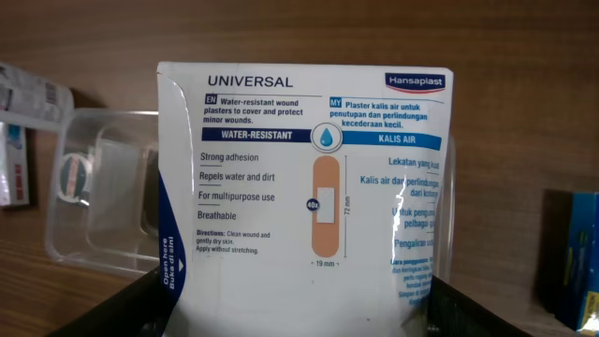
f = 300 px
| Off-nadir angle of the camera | 11° |
